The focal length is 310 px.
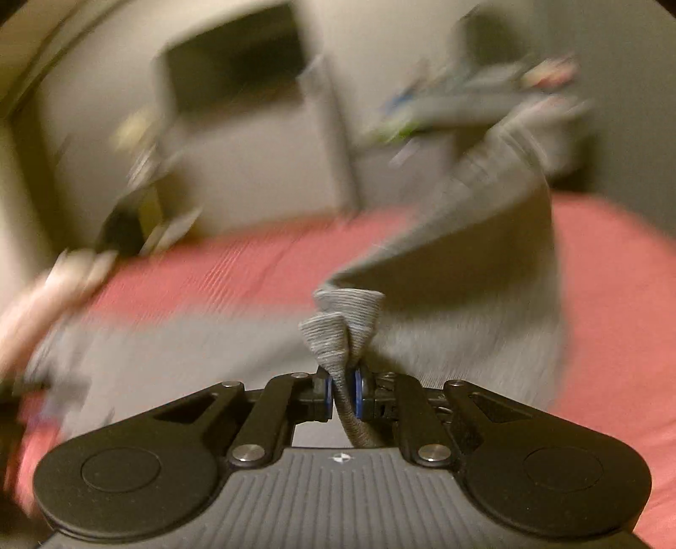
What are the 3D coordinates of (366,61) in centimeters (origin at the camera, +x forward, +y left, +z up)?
(136.5, -12.9, 121.0)

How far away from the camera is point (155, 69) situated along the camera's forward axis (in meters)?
1.402

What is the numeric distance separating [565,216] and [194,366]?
0.591 m

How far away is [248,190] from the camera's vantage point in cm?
189.1

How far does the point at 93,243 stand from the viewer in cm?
211.0

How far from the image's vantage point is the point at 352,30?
127.2 centimetres

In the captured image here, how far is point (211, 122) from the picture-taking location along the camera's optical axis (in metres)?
1.652

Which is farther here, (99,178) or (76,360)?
(99,178)

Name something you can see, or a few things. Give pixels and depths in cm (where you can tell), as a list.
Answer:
- bedspread (613, 296): 26.8 cm
- grey pants (499, 220)

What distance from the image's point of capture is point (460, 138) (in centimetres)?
126.3

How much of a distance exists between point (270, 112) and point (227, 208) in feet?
2.294

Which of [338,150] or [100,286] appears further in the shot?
[338,150]

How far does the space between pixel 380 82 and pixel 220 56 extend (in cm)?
94.7

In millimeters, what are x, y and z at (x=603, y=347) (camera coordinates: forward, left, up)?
(225, -256, -59)

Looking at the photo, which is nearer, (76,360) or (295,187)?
(76,360)

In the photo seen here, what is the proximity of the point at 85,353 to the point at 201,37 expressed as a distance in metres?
1.876

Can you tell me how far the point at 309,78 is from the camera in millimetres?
1498

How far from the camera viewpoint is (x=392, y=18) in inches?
47.49
